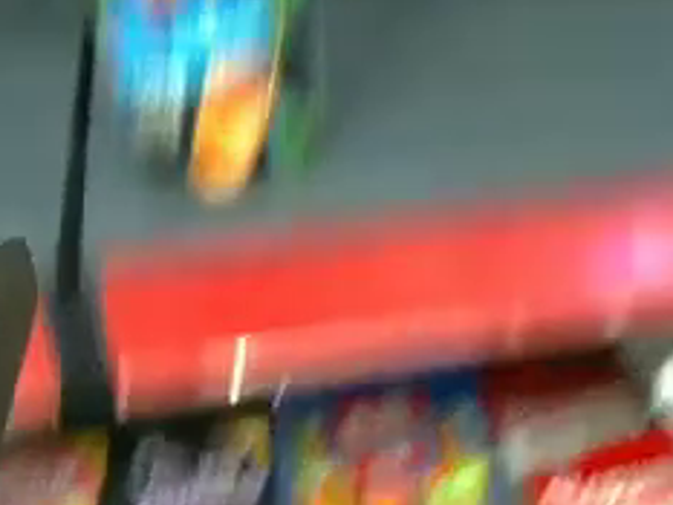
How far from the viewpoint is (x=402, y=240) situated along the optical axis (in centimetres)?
28.2

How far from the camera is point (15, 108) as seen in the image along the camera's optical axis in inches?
13.36

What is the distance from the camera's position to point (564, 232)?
287 mm

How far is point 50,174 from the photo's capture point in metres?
0.31

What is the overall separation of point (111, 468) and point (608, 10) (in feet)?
1.63

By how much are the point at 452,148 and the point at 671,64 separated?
9.2 cm

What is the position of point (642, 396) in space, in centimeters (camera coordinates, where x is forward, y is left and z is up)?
(69.6, -22.5, -10.8)

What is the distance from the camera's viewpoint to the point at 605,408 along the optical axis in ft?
2.28

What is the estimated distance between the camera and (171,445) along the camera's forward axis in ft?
2.28

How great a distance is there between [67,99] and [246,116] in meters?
0.10

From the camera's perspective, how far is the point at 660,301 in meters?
0.30

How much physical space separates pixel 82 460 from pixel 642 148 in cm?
51.8

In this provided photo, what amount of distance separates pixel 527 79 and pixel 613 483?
377 mm

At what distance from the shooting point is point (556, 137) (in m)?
0.31

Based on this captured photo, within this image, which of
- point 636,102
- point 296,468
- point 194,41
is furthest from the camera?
point 296,468

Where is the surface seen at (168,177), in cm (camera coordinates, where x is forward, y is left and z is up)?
(30.0, 5.3, 2.3)

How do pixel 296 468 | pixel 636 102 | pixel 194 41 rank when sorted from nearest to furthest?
pixel 194 41 → pixel 636 102 → pixel 296 468

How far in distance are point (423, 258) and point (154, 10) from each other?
103 millimetres

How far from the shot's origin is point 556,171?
0.30 metres

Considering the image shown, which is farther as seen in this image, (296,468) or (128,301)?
(296,468)

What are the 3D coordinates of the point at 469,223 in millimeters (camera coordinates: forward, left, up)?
(283, -39, 8)

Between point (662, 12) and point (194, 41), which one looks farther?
point (662, 12)
